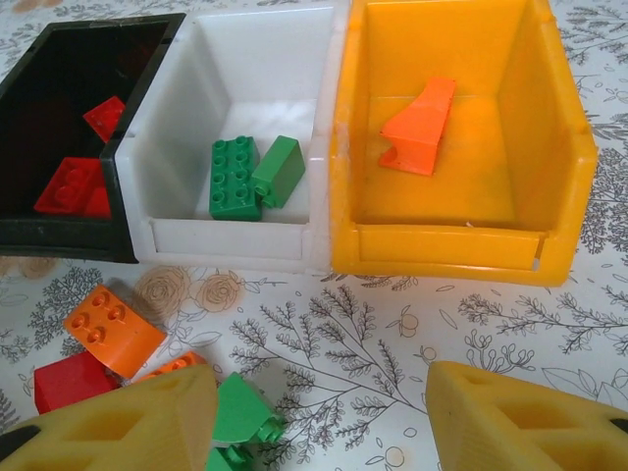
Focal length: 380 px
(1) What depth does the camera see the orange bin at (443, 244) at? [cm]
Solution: 19.8
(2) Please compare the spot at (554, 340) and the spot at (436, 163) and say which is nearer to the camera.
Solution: spot at (554, 340)
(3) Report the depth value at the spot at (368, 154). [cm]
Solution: 28.4
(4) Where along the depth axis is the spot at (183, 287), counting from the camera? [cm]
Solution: 25.4
